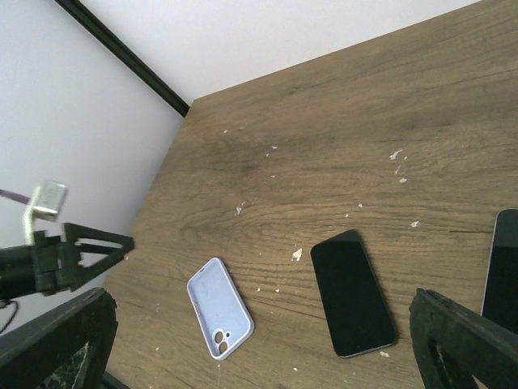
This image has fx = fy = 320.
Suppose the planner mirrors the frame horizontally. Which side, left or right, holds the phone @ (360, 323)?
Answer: Left.
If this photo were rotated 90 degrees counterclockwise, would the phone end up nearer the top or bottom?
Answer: Top.
